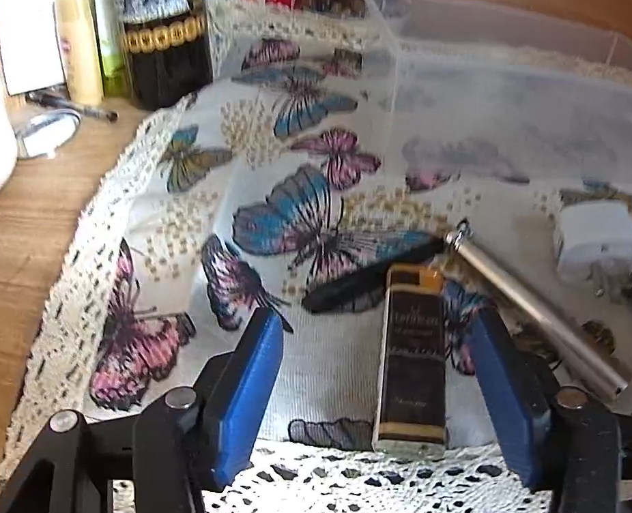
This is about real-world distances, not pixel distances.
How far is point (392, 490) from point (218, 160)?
0.628ft

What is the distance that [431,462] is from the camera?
0.118m

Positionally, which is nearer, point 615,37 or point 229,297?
point 229,297

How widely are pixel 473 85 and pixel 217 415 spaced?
0.591 ft

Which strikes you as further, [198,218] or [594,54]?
[594,54]

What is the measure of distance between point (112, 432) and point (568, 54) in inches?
18.06

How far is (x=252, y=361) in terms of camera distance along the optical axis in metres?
0.095

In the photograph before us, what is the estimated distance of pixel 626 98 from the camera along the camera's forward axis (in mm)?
177

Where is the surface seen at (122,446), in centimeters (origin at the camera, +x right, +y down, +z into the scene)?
(-4.1, 4.0, 7.3)

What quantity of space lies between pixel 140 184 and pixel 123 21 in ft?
0.427

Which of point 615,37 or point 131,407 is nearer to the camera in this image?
point 131,407

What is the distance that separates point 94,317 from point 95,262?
32 millimetres

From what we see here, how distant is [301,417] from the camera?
0.131 metres

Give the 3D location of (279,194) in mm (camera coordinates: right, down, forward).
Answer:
(-19, -31, 208)

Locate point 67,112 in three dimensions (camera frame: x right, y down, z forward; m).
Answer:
(-0.215, -0.113, 0.293)

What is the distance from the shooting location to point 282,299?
0.543 ft

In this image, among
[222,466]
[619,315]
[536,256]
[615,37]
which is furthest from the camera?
[615,37]

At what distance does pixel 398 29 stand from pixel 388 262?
0.248 m

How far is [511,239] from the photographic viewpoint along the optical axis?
0.624 feet

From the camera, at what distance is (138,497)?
0.056 metres

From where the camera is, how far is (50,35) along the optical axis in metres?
0.265

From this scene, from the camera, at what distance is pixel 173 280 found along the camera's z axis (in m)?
0.166

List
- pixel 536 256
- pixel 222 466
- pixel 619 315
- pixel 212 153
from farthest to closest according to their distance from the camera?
pixel 212 153 > pixel 536 256 > pixel 619 315 > pixel 222 466
